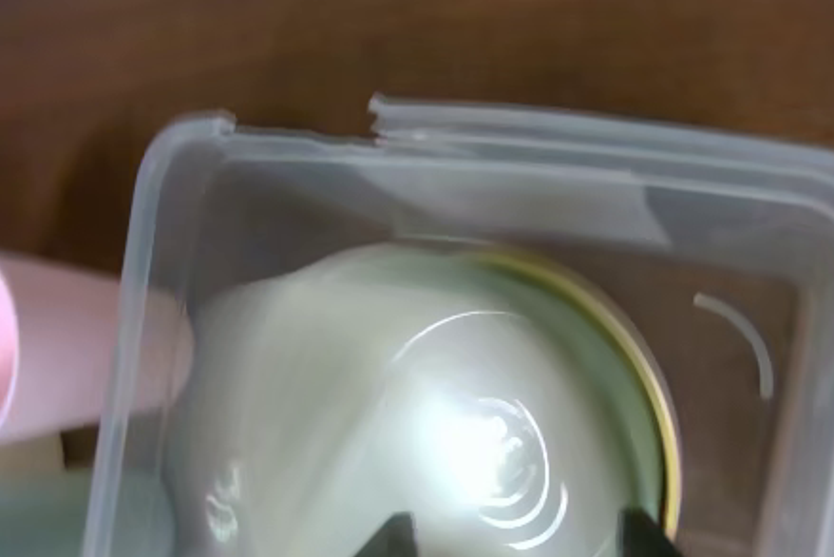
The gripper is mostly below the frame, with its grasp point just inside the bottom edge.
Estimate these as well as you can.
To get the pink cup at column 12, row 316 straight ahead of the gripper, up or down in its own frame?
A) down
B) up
A
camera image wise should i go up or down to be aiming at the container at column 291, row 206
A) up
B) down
A
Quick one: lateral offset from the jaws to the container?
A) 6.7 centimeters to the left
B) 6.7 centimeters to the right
A
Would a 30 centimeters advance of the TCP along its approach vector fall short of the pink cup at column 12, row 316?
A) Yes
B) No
B
